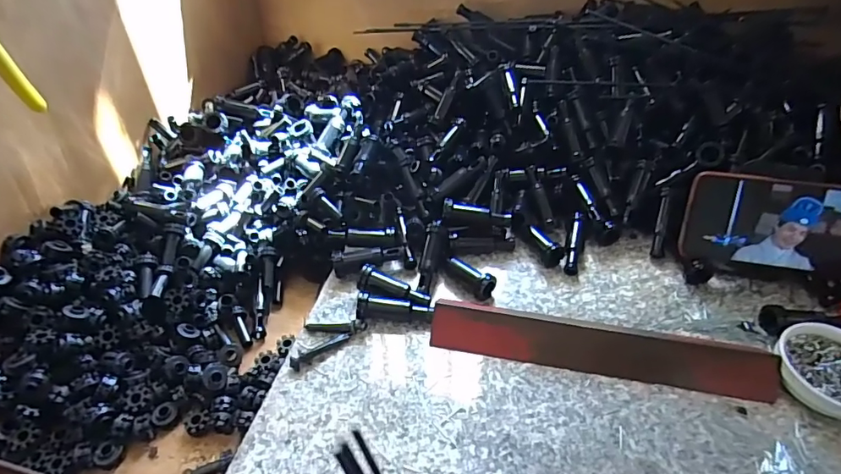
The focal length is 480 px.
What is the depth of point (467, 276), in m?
0.421
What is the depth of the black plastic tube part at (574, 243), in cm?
46.2
